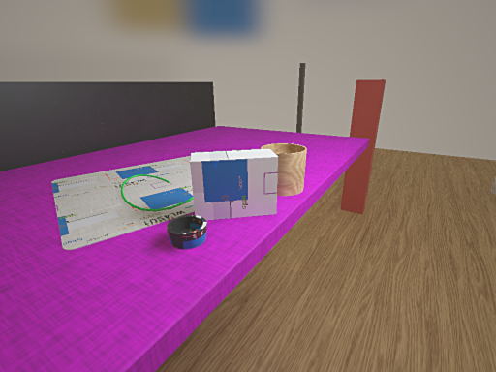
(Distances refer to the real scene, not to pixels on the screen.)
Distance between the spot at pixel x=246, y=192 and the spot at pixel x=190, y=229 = 0.09 metres
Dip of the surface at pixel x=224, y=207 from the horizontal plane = 90°
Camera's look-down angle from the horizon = 21°
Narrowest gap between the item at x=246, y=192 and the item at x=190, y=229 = 0.02 metres
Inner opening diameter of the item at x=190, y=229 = 0.04 metres
